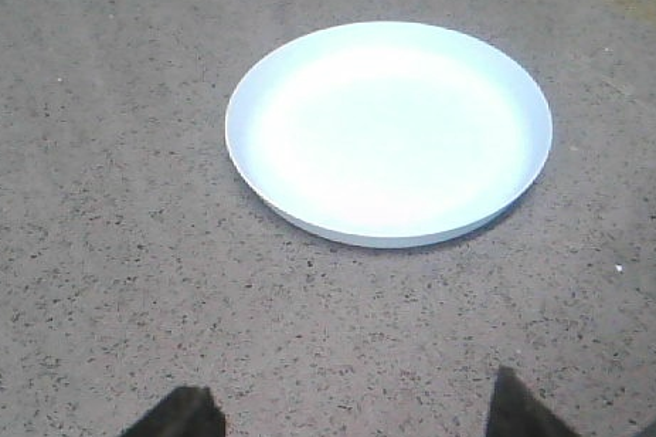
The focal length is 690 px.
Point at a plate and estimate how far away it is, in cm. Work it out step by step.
Pixel: (383, 132)
Opposite edges: (225, 134), (551, 134)
Apparent size = 551 - 225 = 326 px
True size: about 17.9 cm
Depth = focal length * true size / apparent size = 690 * 17.9 / 326 = 37.9 cm
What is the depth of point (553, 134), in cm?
40.7
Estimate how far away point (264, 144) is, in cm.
39.8
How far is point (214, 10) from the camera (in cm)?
49.7
